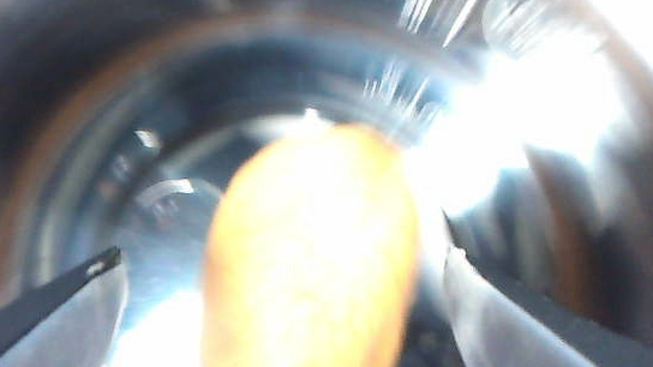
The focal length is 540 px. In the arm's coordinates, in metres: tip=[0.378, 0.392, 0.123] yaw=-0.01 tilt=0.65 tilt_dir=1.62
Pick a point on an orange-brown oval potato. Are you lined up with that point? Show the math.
Orange-brown oval potato: at (312, 245)
Where the gripper would land if it went straight down: (285, 260)
Error right in the picture ≈ 0.007 m
Error up in the picture ≈ 0.002 m
Picture right, in the arm's axes = (cos(yaw), sin(yaw)) = (cos(-0.01), sin(-0.01)) = (1.000, -0.010)
Picture up, in the arm's axes = (-sin(yaw), cos(yaw)) = (0.010, 1.000)
Move = error right × picture right + error up × picture up = 0.007 × (1.000, -0.010) + 0.002 × (0.010, 1.000) = (0.007, 0.002) m
Goal = tip + move = (0.378, 0.392) + (0.007, 0.002) = (0.385, 0.394) m
Distance to move = √(0.007² + 0.002²) = 0.007 m
Lined up (within 0.02 m)? 0.007 < 0.02, so yes
